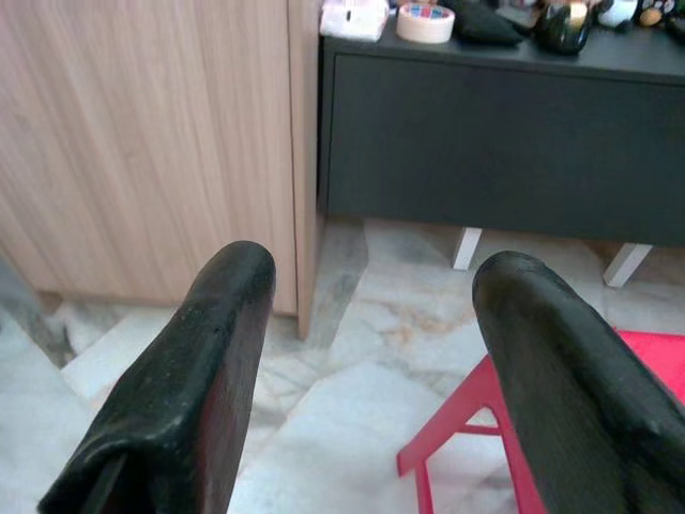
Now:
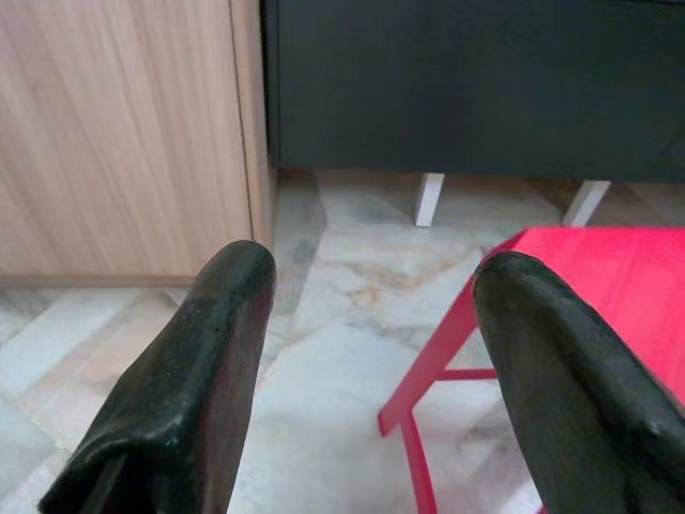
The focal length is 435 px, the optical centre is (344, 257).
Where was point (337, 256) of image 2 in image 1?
[375, 294]
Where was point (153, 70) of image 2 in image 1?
[221, 144]
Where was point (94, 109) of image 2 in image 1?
[171, 172]
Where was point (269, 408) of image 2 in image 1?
[297, 436]
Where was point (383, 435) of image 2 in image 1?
[400, 475]
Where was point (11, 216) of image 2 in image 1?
[96, 248]
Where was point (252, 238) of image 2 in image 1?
[295, 281]
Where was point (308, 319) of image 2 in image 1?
[342, 354]
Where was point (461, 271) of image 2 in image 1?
hidden
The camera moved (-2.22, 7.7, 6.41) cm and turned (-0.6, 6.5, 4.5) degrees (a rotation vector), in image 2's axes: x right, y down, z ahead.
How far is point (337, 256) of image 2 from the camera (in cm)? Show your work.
Same point in image 1: (375, 294)
Lens distortion: small
Corrected for the turn = (375, 294) rotated by (0.6, -6.5, -4.5) degrees = (328, 289)
Disparity in y = 289 − 256 = 33 px
Pixels from centre = 289 − 257 = 32 px
Depth = (focal length × move down − pixels from centre × move ahead) ÷ disparity = (435 × 7.7 − 32 × 6.41) ÷ 33 = (3349.5 − 205.12) ÷ 33 = 3144.38 ÷ 33 = 95.3 cm
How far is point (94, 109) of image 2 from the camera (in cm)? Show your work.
Same point in image 1: (171, 172)
Lens distortion: small
Corrected for the turn = (171, 172) rotated by (0.6, -6.5, -4.5) degrees = (104, 179)
Disparity in y = 179 − 109 = 70 px
Pixels from centre = 179 − 257 = -78 px
Depth = (focal length × move down − pixels from centre × move ahead) ÷ disparity = (435 × 7.7 − (-78) × 6.41) ÷ 70 = (3349.5 − (-499.98)) ÷ 70 = 3849.48 ÷ 70 = 55.0 cm
